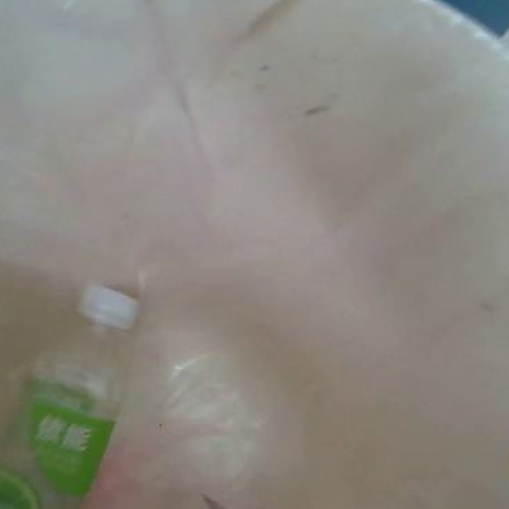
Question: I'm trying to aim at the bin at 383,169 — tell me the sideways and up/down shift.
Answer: You'd go 4.7 cm right and 1.4 cm up.

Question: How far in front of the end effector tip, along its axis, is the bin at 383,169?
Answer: Still 10.3 cm.

